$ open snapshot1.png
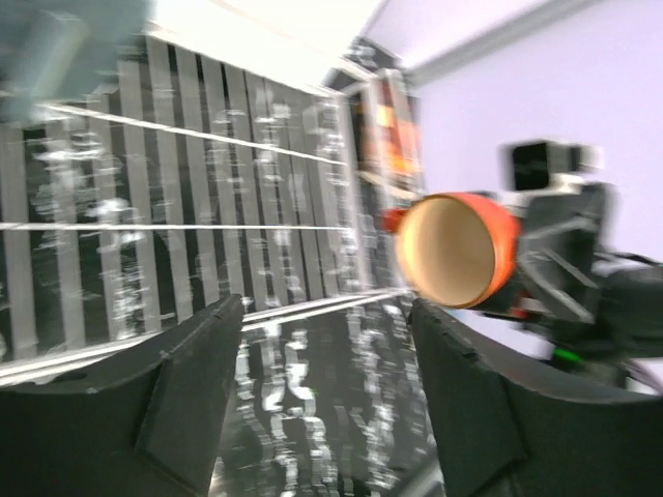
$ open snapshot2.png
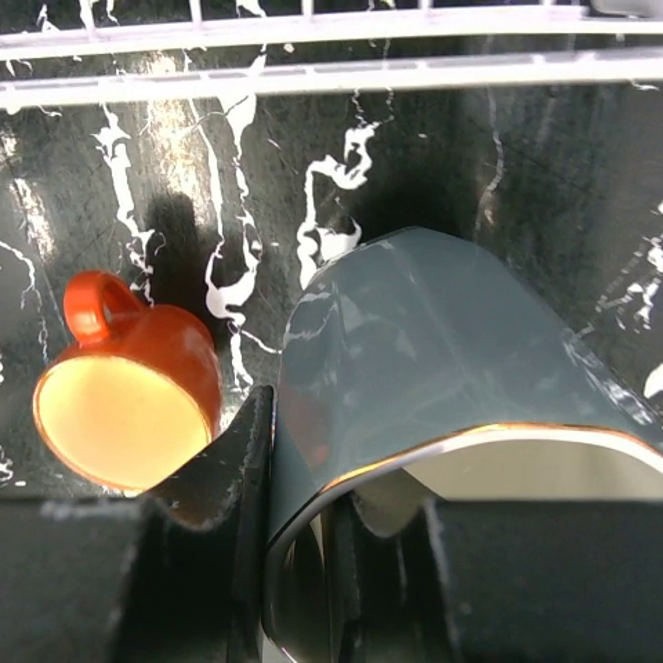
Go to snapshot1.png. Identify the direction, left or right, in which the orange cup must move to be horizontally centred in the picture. left
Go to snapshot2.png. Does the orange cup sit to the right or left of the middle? left
